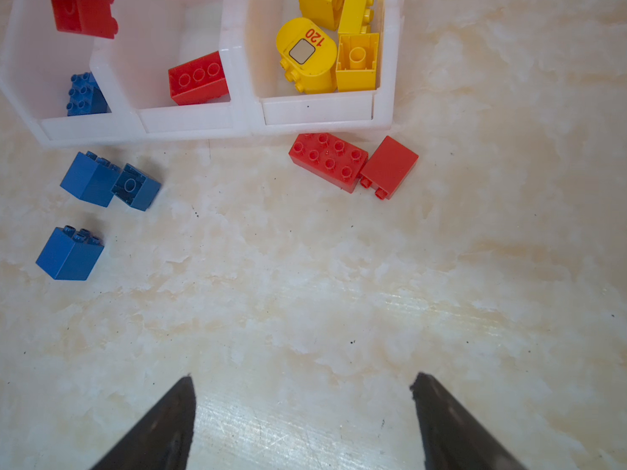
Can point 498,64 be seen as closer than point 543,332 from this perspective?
No

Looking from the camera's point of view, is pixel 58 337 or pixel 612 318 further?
pixel 58 337

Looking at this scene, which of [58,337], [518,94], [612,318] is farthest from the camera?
[58,337]

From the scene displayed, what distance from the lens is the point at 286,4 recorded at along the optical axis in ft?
0.99

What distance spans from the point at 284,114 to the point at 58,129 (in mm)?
241

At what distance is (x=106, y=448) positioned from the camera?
10.09 inches

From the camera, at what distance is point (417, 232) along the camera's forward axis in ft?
0.80

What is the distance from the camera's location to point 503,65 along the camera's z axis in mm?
254

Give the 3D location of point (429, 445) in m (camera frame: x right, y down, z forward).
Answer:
(0.037, 0.062, 0.092)

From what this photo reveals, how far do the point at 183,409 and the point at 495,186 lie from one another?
0.26 meters

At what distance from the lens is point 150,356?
0.26 meters

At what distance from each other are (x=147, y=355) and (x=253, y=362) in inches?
4.26

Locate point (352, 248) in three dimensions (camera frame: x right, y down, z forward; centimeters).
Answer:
(3.4, 1.0, 25.0)

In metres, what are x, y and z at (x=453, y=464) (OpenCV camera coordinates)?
(0.039, 0.061, 0.083)

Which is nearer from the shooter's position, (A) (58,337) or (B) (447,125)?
(B) (447,125)

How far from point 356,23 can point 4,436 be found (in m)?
0.51

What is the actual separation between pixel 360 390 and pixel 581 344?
0.16 m

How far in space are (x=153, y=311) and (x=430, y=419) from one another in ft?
0.87

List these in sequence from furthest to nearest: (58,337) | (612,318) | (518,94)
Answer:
1. (58,337)
2. (518,94)
3. (612,318)

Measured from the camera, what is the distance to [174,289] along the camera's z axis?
0.27 metres

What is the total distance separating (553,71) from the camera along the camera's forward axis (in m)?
0.25

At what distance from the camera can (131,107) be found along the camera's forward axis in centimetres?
25.2

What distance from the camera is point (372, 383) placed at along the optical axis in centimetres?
22.9
